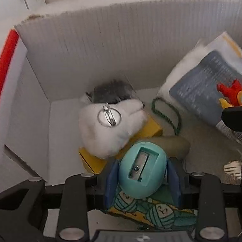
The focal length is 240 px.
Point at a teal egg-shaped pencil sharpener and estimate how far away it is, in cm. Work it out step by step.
Pixel: (143, 170)
Edges: (136, 198), (147, 141)
Apparent span = √((147 − 136)² + (198 − 141)²) = 58 px
Actual span ≈ 3.7 cm
Depth = focal length × actual span ÷ apparent span = 240 × 3.7 ÷ 58 = 15.3 cm
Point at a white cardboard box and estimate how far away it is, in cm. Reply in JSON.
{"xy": [145, 28], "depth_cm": 20.8}
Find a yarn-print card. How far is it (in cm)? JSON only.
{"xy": [154, 213], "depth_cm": 15.2}
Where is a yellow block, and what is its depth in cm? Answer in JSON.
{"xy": [94, 159], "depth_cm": 18.9}
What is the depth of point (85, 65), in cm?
23.1
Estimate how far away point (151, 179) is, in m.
0.14
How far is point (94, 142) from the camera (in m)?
0.17
